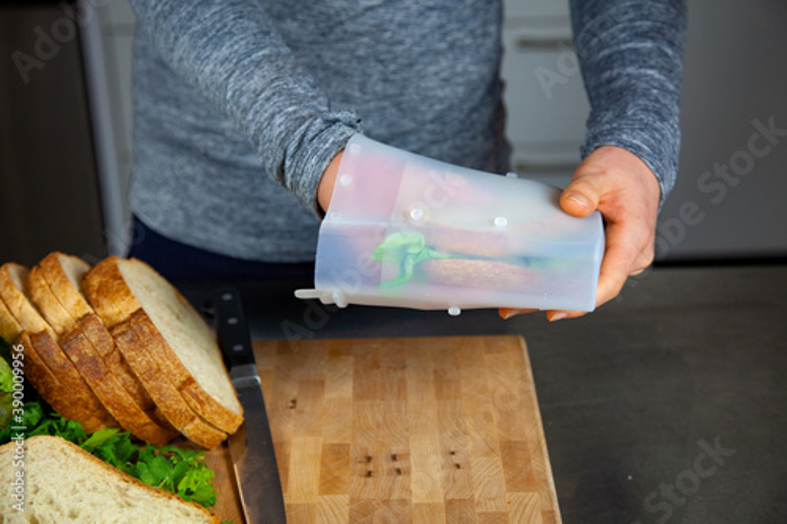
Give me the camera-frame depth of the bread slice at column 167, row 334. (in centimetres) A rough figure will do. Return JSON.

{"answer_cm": 79}

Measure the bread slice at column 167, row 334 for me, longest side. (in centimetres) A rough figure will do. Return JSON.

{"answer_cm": 13}

